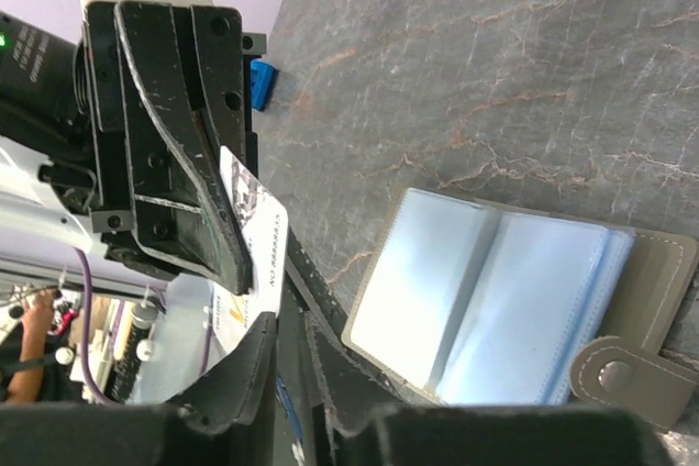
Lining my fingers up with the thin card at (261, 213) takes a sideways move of 8 mm to the left.
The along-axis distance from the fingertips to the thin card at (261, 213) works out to 23 mm.
